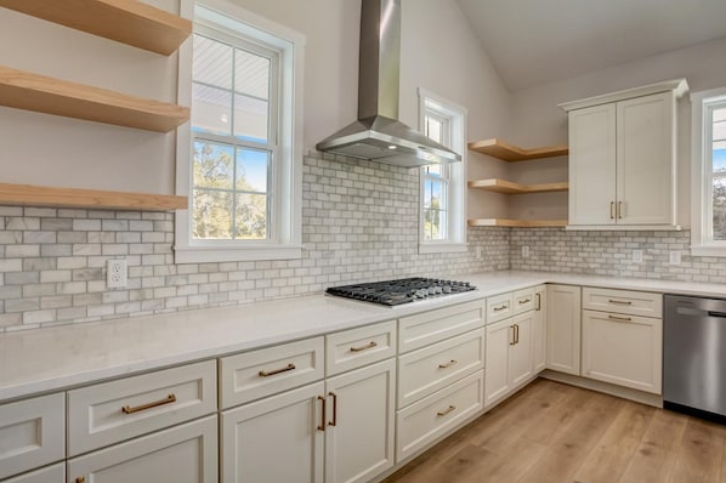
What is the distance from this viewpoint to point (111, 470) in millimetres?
1167

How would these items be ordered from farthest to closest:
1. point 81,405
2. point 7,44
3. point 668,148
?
point 668,148, point 7,44, point 81,405

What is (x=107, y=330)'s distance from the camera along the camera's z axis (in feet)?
5.02

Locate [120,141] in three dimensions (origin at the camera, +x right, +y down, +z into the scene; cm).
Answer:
(-108, -45, 173)

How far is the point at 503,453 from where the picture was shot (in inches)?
94.6

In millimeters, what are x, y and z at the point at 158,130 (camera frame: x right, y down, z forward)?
(-945, -513, 1800)

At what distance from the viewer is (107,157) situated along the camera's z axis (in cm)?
170

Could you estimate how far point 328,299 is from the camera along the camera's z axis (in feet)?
7.74

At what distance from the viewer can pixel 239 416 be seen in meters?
1.43

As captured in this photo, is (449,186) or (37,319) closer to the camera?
(37,319)

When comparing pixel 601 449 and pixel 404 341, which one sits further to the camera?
pixel 601 449

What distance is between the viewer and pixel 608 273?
385 cm

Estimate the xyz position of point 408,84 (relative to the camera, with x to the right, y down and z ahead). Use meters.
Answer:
(0.36, -1.27, 3.19)

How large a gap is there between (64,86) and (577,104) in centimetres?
386

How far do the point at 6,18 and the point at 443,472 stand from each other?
287 cm

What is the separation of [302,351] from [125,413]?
650mm

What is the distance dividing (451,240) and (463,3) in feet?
7.34

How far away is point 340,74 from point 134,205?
168cm

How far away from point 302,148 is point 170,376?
1.58m

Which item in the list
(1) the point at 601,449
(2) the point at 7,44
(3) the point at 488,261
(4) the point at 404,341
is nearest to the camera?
(2) the point at 7,44

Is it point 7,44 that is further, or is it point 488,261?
point 488,261

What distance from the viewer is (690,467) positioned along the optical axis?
7.55ft

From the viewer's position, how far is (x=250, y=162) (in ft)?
7.67
